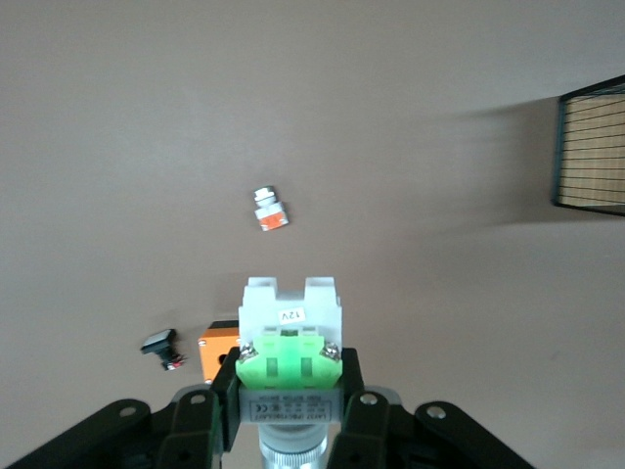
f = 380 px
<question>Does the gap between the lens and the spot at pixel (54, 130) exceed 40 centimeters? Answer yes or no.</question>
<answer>yes</answer>
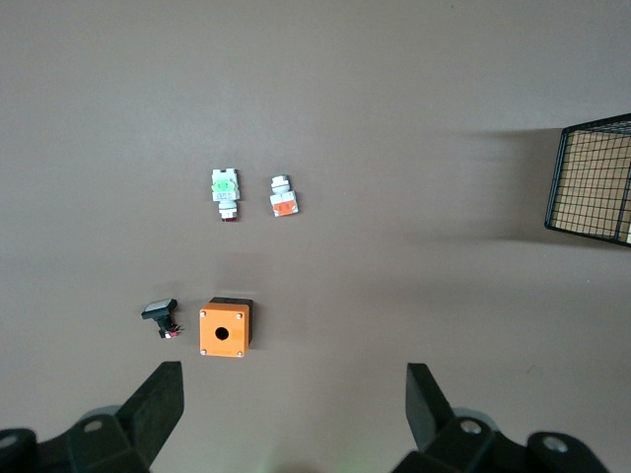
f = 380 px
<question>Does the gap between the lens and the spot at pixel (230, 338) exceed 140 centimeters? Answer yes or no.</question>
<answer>no</answer>
